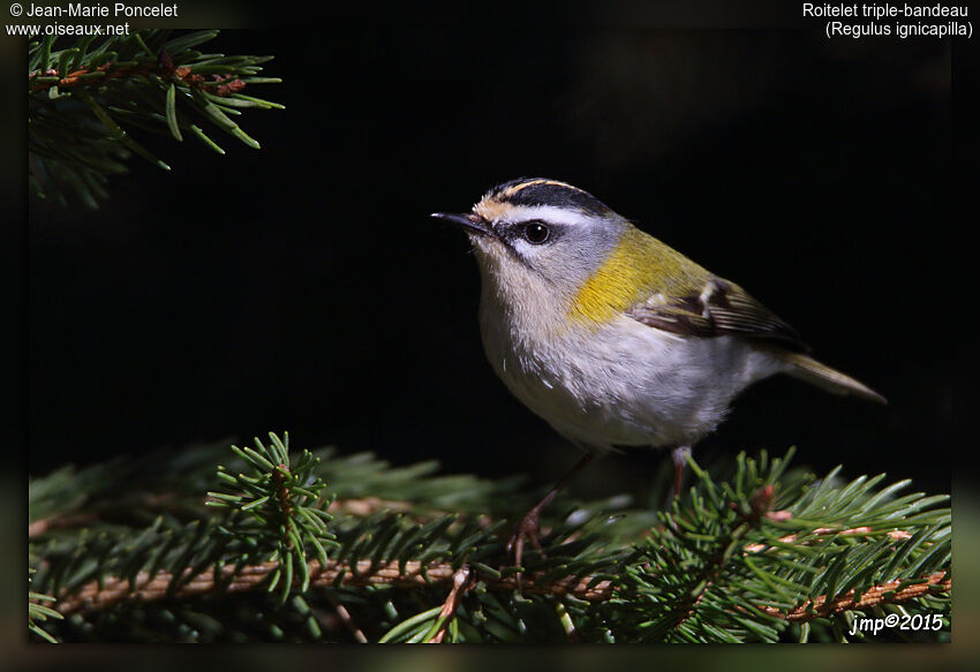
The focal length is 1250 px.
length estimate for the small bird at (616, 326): 87 mm
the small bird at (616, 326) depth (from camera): 218 mm
